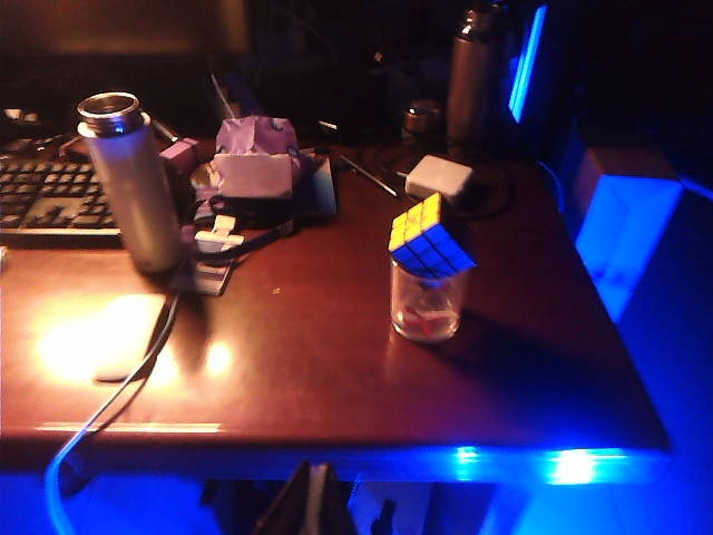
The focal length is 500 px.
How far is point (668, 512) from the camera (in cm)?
117.4
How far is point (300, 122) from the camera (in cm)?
89.1
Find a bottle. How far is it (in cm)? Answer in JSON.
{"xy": [115, 128], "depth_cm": 49.6}
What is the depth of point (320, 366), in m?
0.51
